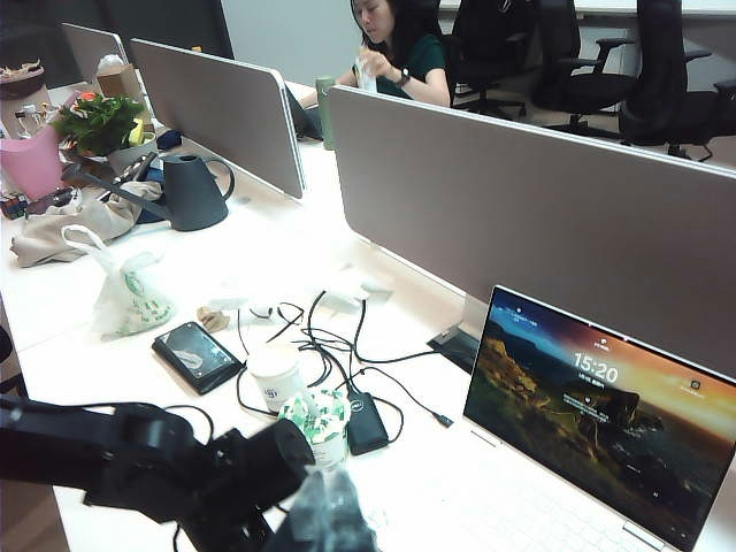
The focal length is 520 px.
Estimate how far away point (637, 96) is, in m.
2.55
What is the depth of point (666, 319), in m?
0.65
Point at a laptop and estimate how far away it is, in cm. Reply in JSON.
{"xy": [622, 419], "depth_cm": 58.3}
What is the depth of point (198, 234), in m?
1.34
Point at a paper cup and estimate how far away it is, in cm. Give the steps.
Pixel: (274, 362)
Edges: (258, 384), (298, 364)
Size in the image = √((298 - 258)² + (384 - 364)²) = 45 px
True size ≈ 6.3 cm
Distance from the camera = focal length × true size / size in the image = 520 × 6.3 / 45 = 72.8 cm
